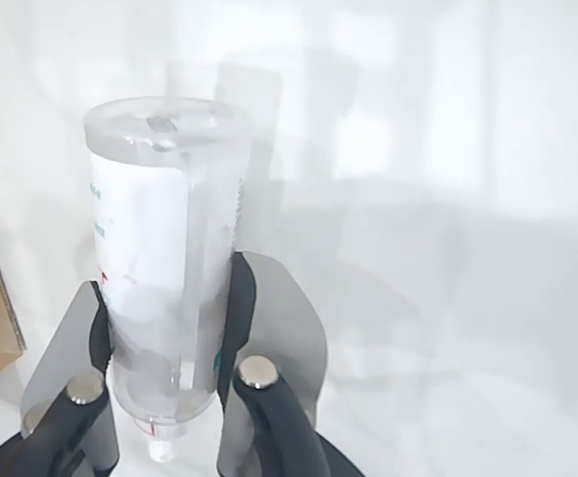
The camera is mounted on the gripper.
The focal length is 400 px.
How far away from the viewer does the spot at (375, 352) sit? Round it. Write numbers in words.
Sixteen centimetres
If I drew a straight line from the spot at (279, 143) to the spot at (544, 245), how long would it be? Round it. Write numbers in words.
Eight centimetres
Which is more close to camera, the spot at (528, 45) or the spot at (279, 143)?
The spot at (528, 45)
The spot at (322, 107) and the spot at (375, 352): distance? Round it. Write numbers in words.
Nine centimetres
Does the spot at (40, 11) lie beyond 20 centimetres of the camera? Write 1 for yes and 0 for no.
0
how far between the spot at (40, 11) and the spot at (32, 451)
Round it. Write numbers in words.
Sixteen centimetres
